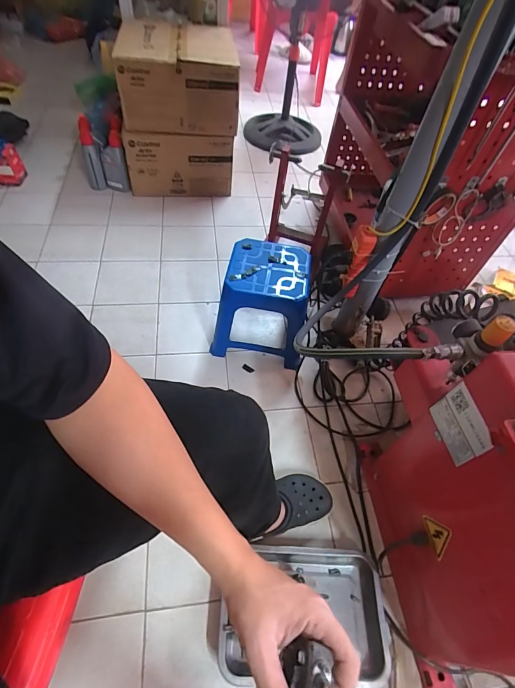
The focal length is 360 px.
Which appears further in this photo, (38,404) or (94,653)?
(94,653)

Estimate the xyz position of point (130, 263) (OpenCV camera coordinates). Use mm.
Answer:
(-457, -291, 1297)

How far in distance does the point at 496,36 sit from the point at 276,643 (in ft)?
2.615

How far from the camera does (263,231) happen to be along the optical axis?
1493 millimetres

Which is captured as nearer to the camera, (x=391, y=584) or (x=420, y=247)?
(x=391, y=584)

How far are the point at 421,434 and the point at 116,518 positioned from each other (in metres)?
0.642

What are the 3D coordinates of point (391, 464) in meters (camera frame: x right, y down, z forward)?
(0.309, 0.278, 0.826)

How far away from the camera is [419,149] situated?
71.5 cm

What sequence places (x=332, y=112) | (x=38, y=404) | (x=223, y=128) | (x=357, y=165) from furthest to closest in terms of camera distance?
(x=332, y=112)
(x=357, y=165)
(x=223, y=128)
(x=38, y=404)

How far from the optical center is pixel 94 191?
5.105ft

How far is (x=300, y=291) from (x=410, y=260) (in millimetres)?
414

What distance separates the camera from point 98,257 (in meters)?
1.317

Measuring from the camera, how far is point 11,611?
37.0cm

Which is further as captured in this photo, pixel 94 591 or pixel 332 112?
pixel 332 112

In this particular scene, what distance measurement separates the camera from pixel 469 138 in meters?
0.805

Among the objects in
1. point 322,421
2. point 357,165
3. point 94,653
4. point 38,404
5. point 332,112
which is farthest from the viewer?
point 332,112

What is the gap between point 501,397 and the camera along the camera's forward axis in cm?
46.7

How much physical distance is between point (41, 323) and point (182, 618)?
2.338 ft

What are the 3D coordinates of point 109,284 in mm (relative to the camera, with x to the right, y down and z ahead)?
(-509, -205, 1233)

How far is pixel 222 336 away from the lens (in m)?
1.039

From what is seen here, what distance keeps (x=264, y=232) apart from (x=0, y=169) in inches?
43.03

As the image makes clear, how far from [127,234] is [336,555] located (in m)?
1.276

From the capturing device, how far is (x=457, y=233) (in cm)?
100.8
